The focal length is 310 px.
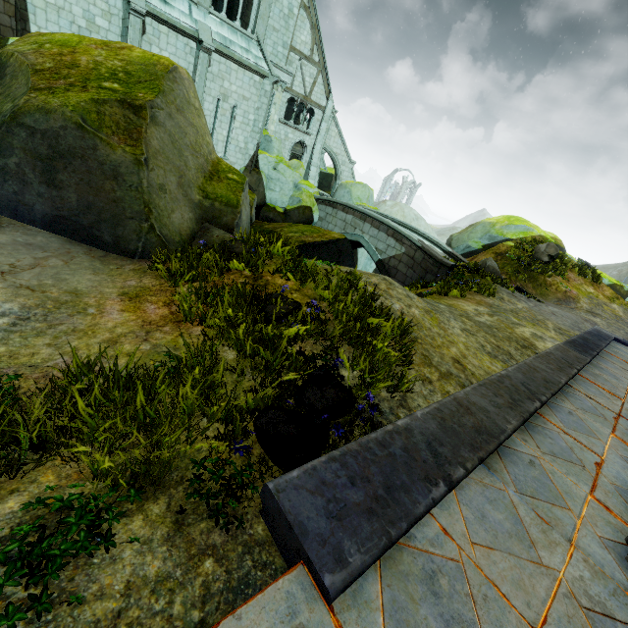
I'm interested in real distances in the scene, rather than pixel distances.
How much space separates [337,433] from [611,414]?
18.7 feet

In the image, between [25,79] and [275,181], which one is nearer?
[25,79]

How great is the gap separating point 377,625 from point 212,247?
5814mm

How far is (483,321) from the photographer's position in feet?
28.1

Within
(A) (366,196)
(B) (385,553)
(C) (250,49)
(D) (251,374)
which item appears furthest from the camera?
(A) (366,196)

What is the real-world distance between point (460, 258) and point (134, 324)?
58.8 ft

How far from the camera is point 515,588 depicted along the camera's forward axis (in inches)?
84.8

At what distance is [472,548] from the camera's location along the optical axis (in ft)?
7.57

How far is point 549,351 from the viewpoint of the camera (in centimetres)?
712

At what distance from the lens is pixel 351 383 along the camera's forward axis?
3.86 meters

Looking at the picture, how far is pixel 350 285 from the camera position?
534 cm

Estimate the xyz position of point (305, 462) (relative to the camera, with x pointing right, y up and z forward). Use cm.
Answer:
(-7, -120, 254)

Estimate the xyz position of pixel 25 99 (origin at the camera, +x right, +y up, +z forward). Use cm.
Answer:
(-478, 354, 519)

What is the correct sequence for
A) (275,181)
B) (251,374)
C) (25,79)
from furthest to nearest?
1. (275,181)
2. (25,79)
3. (251,374)

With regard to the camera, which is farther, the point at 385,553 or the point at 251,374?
the point at 251,374

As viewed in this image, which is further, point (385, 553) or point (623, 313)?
point (623, 313)

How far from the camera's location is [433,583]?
1.99m

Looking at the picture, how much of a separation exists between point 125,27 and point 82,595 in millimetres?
20530

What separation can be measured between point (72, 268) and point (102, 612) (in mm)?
4413

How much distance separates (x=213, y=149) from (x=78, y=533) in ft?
30.2

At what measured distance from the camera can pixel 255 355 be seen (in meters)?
3.51

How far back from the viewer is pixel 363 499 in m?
2.24

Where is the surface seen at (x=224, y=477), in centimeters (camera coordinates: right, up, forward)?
(-64, -116, 224)
